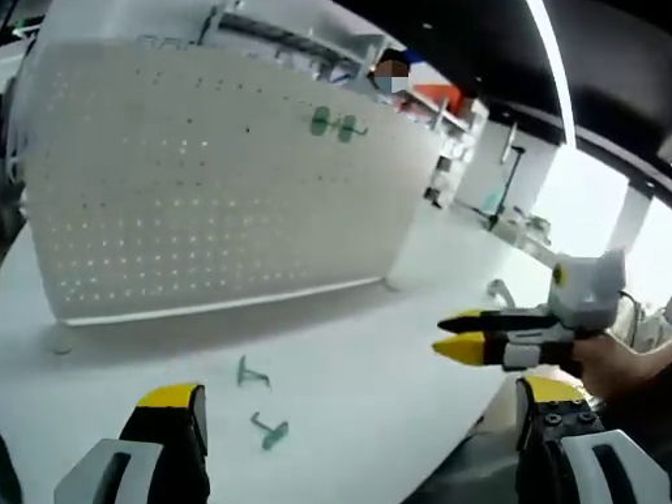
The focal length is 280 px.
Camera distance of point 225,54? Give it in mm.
~239 millimetres
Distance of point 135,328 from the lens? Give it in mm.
~315 millimetres
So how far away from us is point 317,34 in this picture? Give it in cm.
~232.0 centimetres
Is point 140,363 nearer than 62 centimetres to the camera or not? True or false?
True
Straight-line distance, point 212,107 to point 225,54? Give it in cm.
~6.7 centimetres
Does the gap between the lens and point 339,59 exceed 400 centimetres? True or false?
False
